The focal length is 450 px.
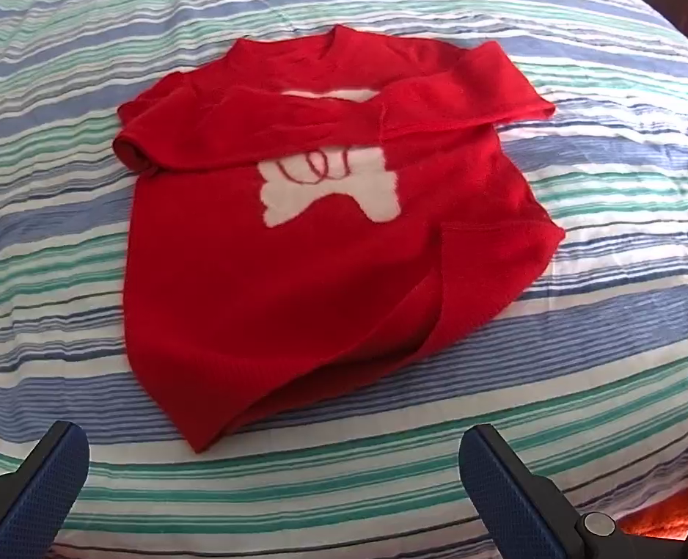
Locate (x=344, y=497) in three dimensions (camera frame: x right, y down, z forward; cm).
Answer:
(0.4, 12.6, 24.1)

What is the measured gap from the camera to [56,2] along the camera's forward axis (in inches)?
28.47

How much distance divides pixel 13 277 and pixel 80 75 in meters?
0.360

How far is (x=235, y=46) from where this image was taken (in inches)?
20.31

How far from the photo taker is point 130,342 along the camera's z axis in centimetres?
28.6

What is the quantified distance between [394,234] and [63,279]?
28.0 cm

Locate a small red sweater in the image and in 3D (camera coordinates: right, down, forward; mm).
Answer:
(313, 224), at (-24, -44, 356)

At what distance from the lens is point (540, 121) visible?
44.9 cm

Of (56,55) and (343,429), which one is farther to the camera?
(56,55)

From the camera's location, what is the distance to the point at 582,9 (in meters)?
0.644

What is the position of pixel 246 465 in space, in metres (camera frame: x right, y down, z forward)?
(-0.057, 0.112, 0.250)

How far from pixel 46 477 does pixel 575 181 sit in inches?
17.83

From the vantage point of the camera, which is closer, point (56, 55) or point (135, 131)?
point (135, 131)

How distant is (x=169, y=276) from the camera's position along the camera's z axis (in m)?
0.324

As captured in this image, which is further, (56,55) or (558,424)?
(56,55)

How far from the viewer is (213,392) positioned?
0.827 feet

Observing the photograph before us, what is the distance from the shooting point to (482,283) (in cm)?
30.5

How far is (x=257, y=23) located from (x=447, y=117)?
13.13 inches
